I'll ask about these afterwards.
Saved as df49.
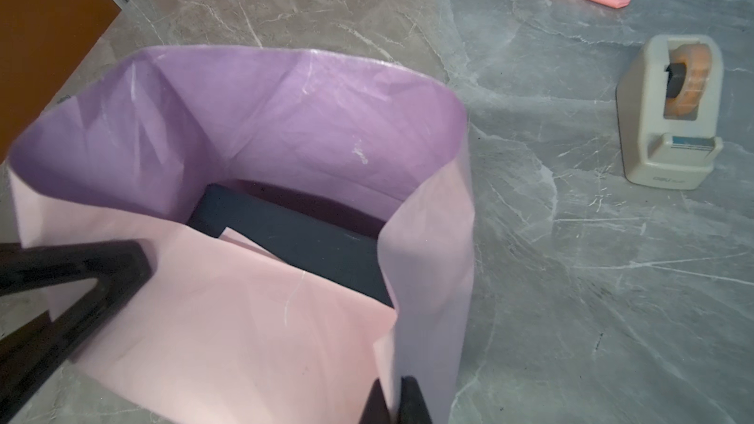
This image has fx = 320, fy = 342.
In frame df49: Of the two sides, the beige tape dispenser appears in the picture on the right.
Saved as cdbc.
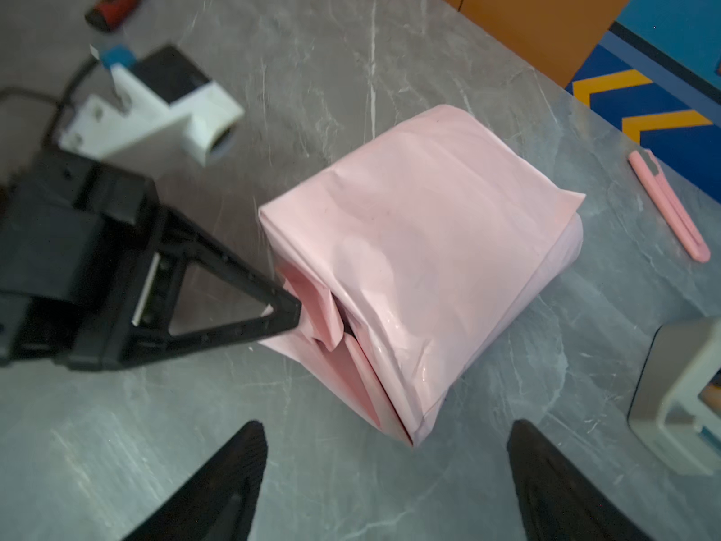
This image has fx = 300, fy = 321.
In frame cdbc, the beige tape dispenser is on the right.
